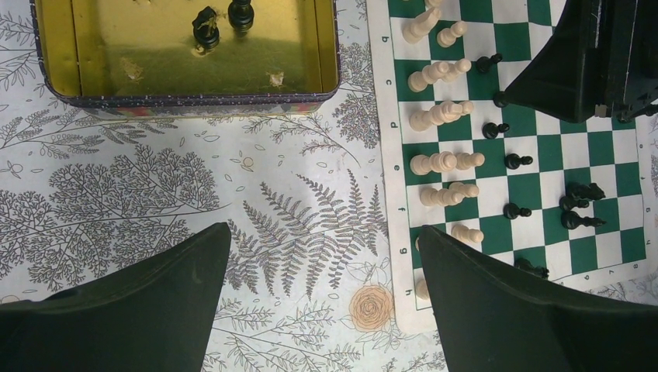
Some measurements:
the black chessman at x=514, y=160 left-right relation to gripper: right
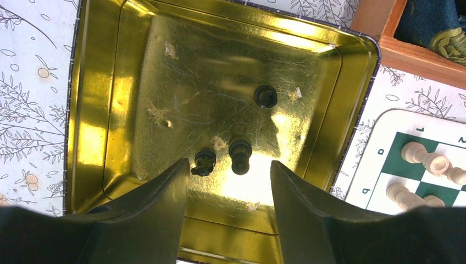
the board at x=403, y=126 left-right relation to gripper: right
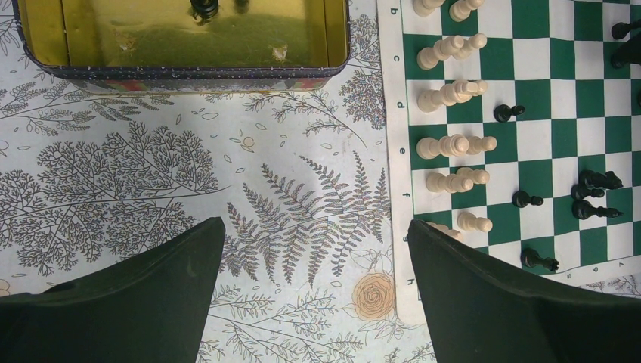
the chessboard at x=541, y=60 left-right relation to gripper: right
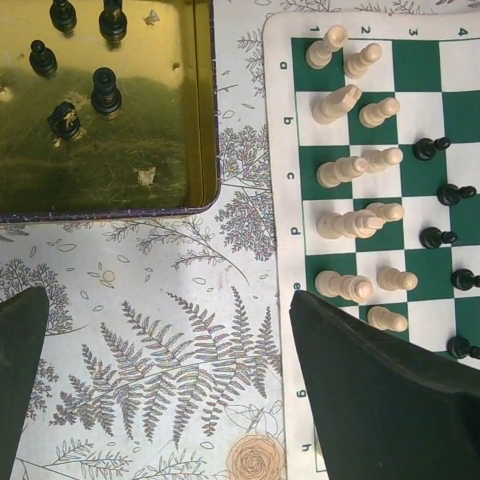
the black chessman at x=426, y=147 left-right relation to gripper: right
